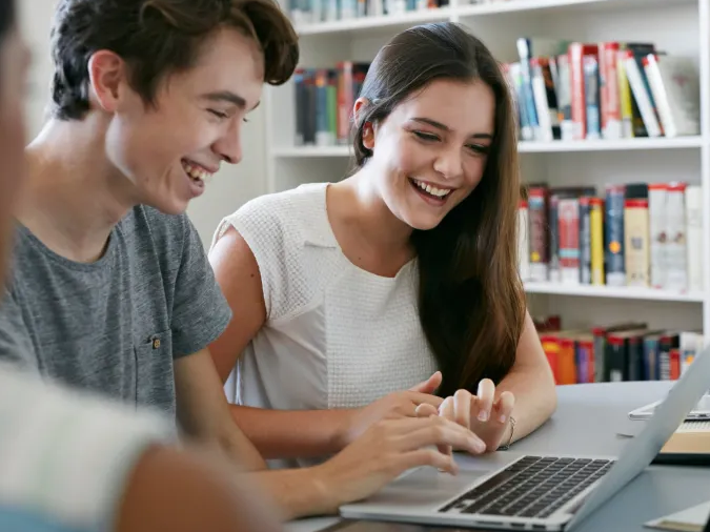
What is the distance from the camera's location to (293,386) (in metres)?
1.98

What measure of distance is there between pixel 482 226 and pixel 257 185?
2446mm

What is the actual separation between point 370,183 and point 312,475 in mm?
802

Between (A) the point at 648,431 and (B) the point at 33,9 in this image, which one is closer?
(A) the point at 648,431

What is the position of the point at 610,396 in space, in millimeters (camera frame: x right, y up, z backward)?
(430, -220, -2034)

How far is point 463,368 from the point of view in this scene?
2.01m

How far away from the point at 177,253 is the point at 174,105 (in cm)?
30

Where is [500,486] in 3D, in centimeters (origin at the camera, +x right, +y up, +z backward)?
(17, -26, -141)

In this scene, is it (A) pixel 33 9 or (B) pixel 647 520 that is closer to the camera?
(B) pixel 647 520

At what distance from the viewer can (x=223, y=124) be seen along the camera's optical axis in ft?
4.78

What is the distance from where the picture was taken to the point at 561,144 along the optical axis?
11.7ft

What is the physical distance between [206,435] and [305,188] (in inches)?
22.4

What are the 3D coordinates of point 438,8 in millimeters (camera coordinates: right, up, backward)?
(266, 822, -3891)

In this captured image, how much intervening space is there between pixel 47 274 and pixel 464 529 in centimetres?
56

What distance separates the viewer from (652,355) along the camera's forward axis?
3.53m

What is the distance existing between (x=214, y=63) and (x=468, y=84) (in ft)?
2.21

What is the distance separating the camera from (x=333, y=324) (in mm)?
1973

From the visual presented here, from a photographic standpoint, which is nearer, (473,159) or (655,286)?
(473,159)

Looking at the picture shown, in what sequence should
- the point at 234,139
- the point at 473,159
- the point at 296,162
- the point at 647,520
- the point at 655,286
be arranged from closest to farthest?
the point at 647,520 < the point at 234,139 < the point at 473,159 < the point at 655,286 < the point at 296,162

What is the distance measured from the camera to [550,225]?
371 centimetres

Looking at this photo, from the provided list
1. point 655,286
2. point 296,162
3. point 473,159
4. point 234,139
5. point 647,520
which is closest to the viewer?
point 647,520

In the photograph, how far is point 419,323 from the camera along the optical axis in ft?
6.69

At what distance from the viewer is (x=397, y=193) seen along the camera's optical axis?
1993mm
